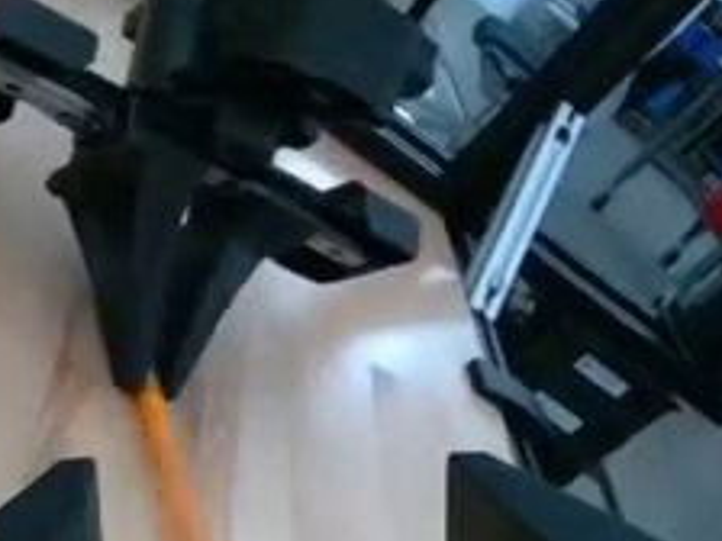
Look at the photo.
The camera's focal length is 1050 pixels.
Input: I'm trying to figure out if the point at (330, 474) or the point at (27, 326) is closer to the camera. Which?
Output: the point at (27, 326)
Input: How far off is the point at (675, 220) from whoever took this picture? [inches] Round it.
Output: roughly 187 in
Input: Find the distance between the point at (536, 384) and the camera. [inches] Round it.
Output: roughly 30 in
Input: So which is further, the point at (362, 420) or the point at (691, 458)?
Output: the point at (691, 458)
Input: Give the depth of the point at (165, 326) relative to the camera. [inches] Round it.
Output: roughly 13 in
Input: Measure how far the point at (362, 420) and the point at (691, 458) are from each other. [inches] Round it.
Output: roughly 141 in
